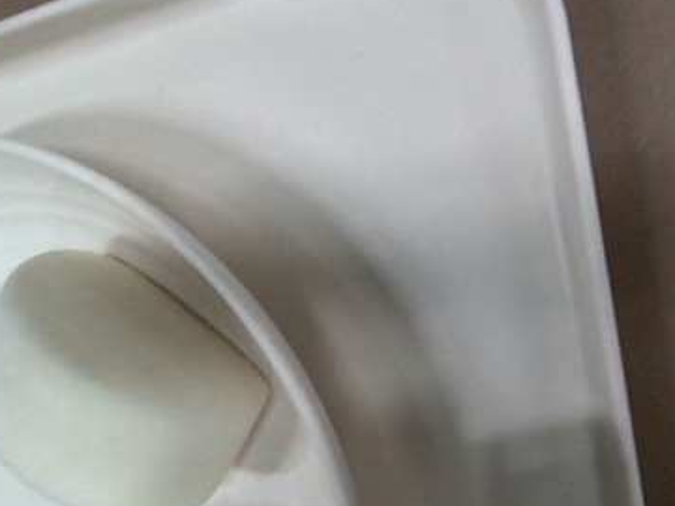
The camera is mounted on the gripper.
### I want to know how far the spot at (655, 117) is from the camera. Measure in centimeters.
About 13.1 centimeters.

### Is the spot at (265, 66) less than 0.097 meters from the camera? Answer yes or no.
No.

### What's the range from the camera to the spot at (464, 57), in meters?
About 0.136 meters.

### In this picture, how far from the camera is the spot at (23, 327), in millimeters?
About 156 millimeters.

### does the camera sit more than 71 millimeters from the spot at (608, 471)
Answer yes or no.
Yes.

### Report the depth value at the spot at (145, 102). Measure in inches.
About 6.7 inches.

